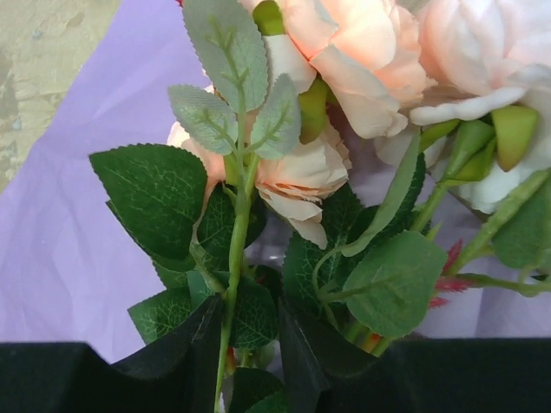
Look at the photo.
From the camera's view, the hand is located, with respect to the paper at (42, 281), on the right.
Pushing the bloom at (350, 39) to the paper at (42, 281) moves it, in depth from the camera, farther
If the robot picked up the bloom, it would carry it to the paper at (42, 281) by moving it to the left in the frame.
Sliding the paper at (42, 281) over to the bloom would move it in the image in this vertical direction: up.
